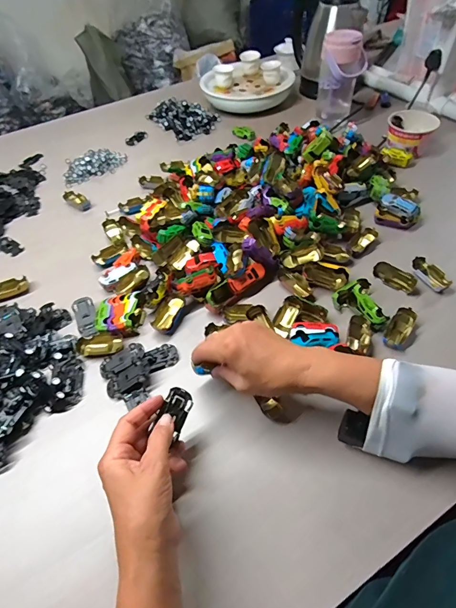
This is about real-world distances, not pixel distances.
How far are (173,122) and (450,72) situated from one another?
2.098 ft

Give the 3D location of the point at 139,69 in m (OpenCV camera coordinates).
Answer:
(-0.528, -1.390, 2.135)

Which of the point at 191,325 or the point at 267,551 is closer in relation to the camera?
the point at 267,551

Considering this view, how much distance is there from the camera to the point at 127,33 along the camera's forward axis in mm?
2037

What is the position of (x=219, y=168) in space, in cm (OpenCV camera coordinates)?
(-1.7, -27.1, 71.7)

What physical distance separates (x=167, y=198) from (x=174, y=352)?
335 millimetres

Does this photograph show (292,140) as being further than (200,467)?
Yes

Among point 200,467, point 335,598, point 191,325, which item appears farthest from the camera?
point 191,325

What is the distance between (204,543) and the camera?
14.43 inches

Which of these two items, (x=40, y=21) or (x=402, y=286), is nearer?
(x=402, y=286)

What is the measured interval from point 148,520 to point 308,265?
0.404 m

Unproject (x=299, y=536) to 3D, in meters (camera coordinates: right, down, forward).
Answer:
(0.074, 0.240, 0.371)

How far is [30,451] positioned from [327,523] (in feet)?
1.139

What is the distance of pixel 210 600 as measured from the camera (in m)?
0.336

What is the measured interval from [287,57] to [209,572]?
3.908ft

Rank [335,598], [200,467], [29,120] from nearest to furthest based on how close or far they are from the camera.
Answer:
[335,598], [200,467], [29,120]

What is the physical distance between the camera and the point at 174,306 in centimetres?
54.0

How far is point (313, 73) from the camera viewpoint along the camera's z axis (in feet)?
3.100

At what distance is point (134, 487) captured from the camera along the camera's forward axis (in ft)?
0.972

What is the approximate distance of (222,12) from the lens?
6.800 feet

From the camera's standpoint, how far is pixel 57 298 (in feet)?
1.899

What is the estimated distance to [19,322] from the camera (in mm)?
520

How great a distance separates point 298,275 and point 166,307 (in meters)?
0.208
